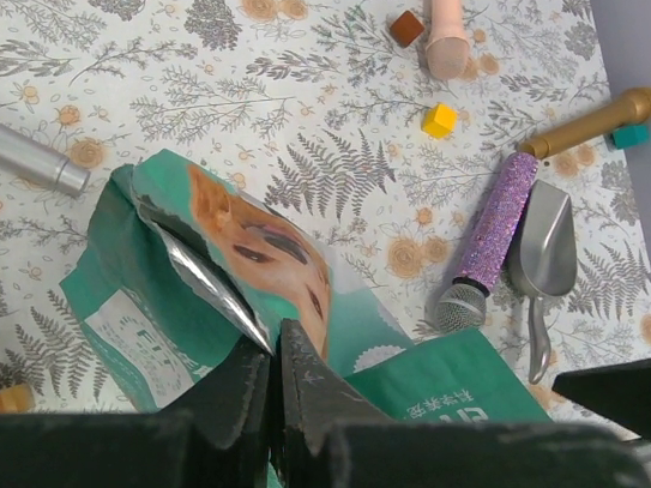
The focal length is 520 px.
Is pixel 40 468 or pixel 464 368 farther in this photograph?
pixel 464 368

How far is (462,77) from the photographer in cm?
65.4

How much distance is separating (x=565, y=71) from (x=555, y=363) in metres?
0.394

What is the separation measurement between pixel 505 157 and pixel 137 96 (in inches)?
17.07

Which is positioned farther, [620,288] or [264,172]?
[620,288]

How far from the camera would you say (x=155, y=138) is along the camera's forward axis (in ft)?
1.585

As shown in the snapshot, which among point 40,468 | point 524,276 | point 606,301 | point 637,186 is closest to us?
point 40,468

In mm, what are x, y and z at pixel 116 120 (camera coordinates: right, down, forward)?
(-196, -116, 472)

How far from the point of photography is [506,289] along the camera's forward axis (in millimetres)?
607

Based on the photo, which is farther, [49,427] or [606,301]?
[606,301]

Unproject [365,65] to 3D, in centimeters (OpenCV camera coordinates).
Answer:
(4.3, -20.3, 60.1)

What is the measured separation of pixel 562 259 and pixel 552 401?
16.1cm

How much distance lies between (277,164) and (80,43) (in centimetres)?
21.8

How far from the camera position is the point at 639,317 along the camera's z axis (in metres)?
0.682

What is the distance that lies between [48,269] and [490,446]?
0.459 meters

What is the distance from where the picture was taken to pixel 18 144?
1.342 feet

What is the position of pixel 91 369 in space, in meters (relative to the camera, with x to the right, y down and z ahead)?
(-0.198, 0.106, 0.415)

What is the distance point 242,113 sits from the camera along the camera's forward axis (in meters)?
0.526

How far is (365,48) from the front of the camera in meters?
0.606

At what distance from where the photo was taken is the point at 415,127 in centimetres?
60.9

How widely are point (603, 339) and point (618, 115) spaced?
29.1cm

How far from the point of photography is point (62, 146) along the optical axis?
0.448 m

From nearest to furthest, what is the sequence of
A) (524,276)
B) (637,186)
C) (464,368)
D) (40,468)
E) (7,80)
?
(40,468) → (464,368) → (7,80) → (524,276) → (637,186)
